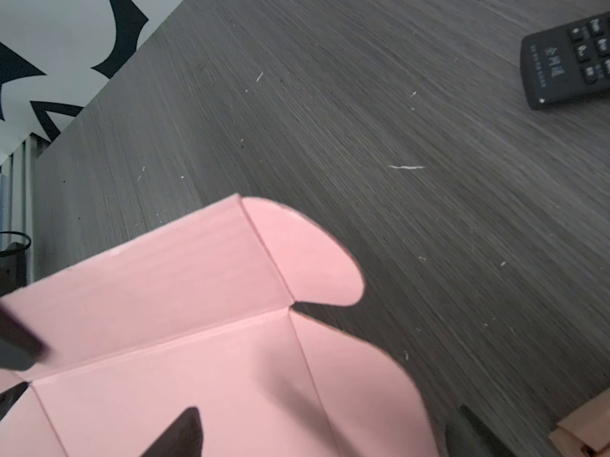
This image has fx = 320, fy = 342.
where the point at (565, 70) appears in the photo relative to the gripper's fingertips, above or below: Above.
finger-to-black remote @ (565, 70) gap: 20.0 centimeters.
